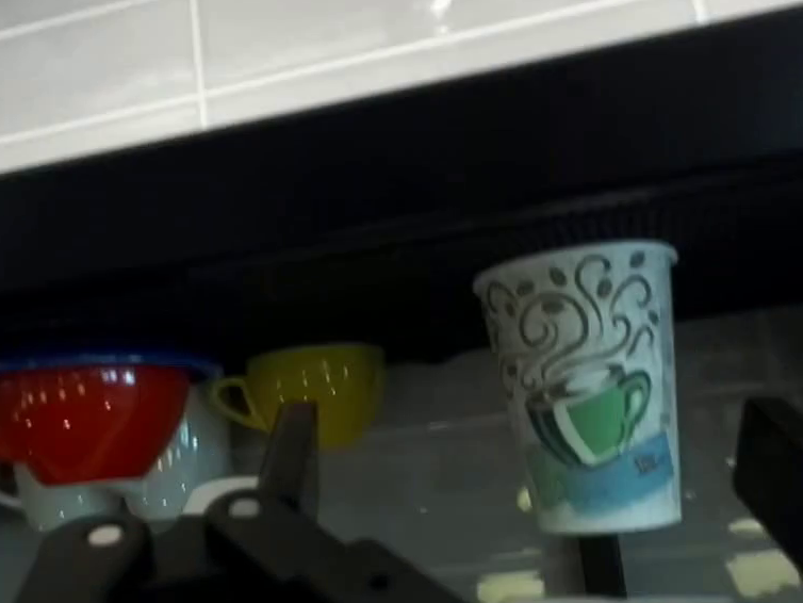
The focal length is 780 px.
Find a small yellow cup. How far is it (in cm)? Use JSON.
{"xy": [336, 387], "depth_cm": 49.4}
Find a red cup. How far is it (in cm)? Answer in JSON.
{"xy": [82, 424], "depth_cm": 34.5}
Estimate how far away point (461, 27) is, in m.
0.640
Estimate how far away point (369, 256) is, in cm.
28.2
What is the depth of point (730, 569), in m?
0.523
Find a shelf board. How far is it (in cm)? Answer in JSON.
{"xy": [336, 195], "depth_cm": 26.3}
